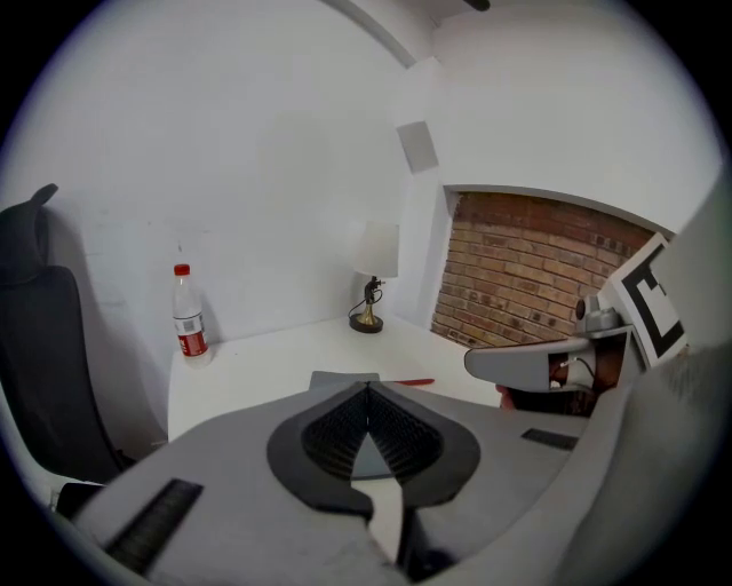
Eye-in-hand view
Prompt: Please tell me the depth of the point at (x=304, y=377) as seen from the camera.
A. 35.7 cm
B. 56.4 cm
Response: A.

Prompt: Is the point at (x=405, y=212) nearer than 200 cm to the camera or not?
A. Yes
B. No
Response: A.

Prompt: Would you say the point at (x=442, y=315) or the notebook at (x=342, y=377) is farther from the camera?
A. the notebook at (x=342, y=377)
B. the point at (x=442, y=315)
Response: B.

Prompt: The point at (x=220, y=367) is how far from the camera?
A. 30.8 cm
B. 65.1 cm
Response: A.

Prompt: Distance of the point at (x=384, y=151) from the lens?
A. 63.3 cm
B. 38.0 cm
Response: A.

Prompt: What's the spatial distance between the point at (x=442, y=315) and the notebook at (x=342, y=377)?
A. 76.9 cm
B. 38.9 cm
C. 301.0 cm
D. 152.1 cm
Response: A.

